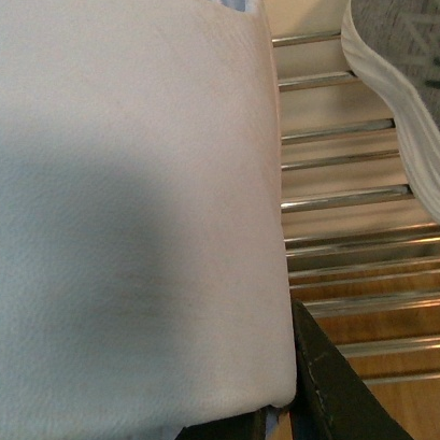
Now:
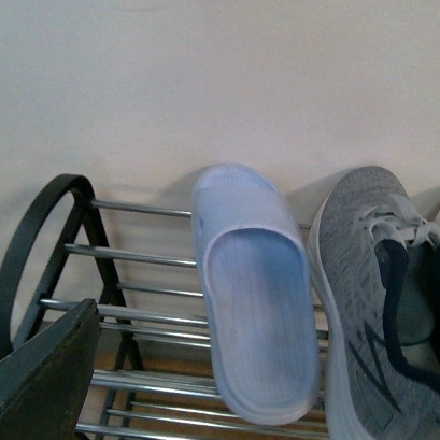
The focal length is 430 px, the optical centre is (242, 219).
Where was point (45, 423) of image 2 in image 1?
on the gripper
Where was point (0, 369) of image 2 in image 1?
on the gripper
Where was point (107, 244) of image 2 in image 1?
hidden
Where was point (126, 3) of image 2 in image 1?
out of view
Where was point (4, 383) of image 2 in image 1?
on the gripper
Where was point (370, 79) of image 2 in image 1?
out of view
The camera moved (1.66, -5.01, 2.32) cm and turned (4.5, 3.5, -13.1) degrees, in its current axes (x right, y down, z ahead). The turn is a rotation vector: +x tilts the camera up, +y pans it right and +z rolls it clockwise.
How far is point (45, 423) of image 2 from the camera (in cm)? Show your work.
Same point in image 1: it moves with the camera, so can't triangulate
Depth: about 7.7 cm
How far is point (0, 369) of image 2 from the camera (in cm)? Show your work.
Same point in image 1: it moves with the camera, so can't triangulate
Depth: about 7.3 cm
